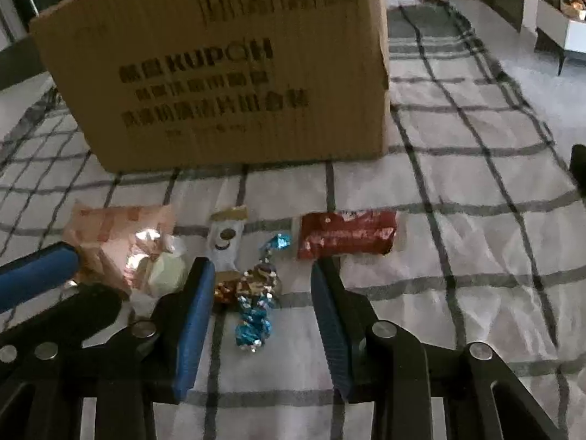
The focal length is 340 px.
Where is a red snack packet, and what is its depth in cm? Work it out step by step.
Location: (334, 231)
Edges: (345, 211), (348, 253)
Apparent span = √((348 - 345)² + (253 - 211)²) = 42 px
Actual span ≈ 2.2 cm
Depth = focal length × actual span / apparent span = 340 × 2.2 / 42 = 17.8 cm
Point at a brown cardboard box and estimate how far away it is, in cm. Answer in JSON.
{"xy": [244, 47], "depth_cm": 17.3}
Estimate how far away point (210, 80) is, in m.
0.192
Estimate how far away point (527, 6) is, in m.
1.598
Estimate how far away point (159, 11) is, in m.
0.163
